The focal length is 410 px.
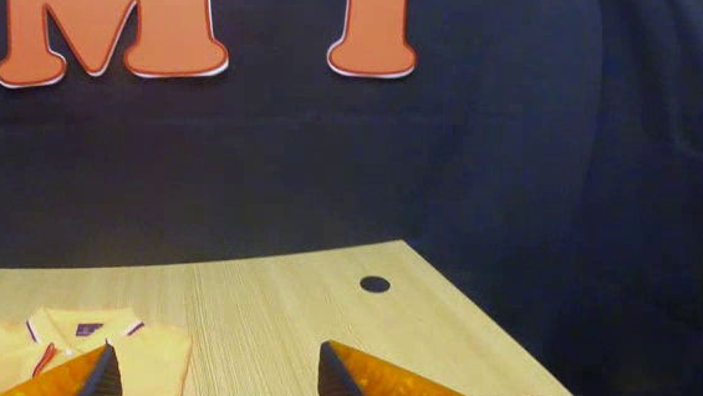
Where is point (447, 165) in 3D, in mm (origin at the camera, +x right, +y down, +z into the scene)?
(193, -70, 774)

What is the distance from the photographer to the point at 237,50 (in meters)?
0.526

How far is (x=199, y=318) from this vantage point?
534 millimetres

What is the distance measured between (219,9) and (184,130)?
0.707ft

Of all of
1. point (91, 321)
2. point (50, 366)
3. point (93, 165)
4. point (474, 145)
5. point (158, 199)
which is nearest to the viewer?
point (50, 366)

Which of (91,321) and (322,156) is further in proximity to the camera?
(322,156)

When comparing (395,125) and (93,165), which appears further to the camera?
(395,125)

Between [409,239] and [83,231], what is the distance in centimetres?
63.9

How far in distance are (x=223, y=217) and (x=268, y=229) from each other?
0.088 m

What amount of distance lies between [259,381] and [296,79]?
0.483m

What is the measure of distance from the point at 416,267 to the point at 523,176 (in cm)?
32.5

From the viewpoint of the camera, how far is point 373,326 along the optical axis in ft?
1.837

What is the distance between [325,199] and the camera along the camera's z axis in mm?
713

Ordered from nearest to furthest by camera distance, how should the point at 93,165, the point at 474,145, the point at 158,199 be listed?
the point at 93,165
the point at 158,199
the point at 474,145

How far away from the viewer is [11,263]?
0.536 m

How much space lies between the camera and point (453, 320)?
1.904 feet

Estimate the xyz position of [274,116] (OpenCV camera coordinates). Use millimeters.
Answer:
(-116, -143, 598)

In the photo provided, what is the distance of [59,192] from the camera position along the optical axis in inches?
20.33

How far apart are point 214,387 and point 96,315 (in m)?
0.238

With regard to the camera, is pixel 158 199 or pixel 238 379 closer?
pixel 238 379

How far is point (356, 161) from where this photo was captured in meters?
0.695

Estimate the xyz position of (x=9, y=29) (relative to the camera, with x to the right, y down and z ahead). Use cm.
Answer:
(-46.3, -28.6, 36.2)

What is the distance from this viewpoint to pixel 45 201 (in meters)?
0.513
